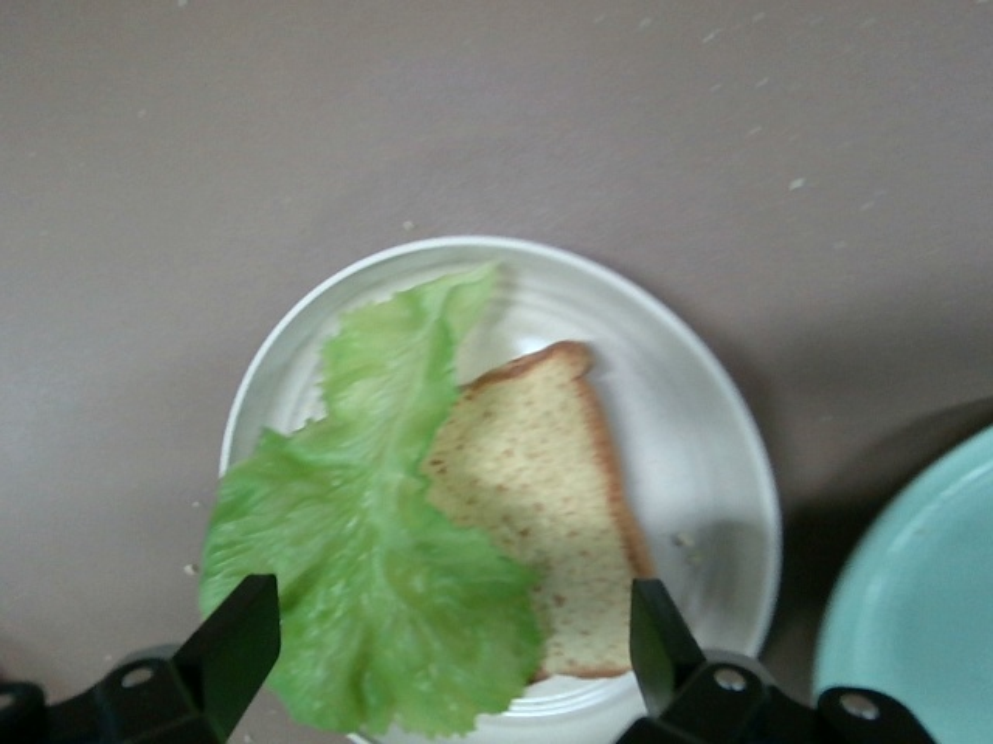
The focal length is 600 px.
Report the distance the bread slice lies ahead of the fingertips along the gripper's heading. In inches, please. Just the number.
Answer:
1.7
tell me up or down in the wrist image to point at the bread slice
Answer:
up
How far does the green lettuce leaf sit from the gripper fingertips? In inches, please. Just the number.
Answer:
1.0
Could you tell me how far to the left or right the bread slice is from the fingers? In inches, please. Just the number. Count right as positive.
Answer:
0.7
